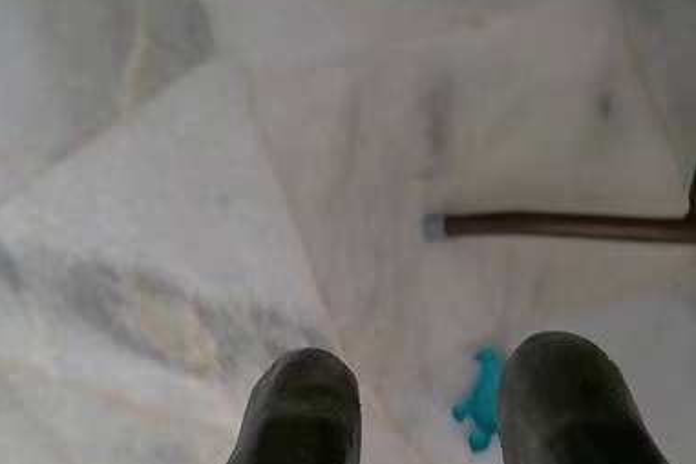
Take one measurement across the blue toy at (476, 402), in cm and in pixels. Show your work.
Actual span ≈ 9.0 cm
Endpoints: (472, 450), (482, 350)
Span in pixels = √((482 − 472)² + (450 − 350)²) = 100 px
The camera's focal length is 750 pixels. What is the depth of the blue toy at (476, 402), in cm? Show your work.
Distance from the camera = focal length × actual span ÷ span in pixels = 750 × 9.0 ÷ 100 = 67.5 cm
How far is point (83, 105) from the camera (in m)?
0.712
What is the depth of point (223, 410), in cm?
66.7
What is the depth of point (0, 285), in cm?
68.5
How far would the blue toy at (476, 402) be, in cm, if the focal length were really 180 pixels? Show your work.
Distance from the camera = focal length × actual span ÷ span in pixels = 180 × 9.0 ÷ 100 = 16.2 cm
